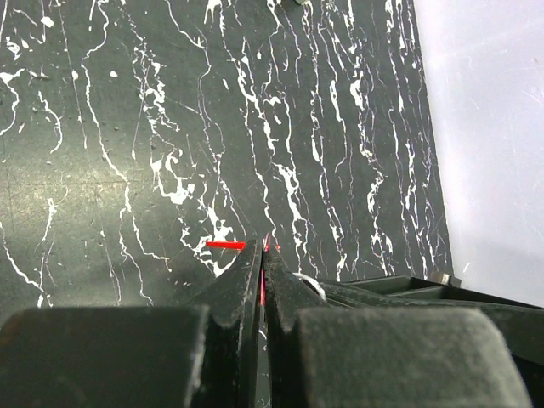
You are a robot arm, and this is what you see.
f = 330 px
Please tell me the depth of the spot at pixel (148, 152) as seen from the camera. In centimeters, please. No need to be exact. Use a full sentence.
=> The spot at pixel (148, 152) appears at a camera distance of 26 centimeters.
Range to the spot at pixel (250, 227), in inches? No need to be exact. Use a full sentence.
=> Relative to the camera, the spot at pixel (250, 227) sits at a depth of 13 inches.
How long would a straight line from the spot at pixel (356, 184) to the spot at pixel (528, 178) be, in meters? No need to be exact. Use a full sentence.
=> The estimated distance from the spot at pixel (528, 178) to the spot at pixel (356, 184) is 0.35 meters.
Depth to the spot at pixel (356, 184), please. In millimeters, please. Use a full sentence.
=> The range from the camera to the spot at pixel (356, 184) is 443 millimeters.
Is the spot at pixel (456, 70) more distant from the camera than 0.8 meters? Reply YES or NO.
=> NO
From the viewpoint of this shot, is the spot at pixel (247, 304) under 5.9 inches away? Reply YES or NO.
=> YES
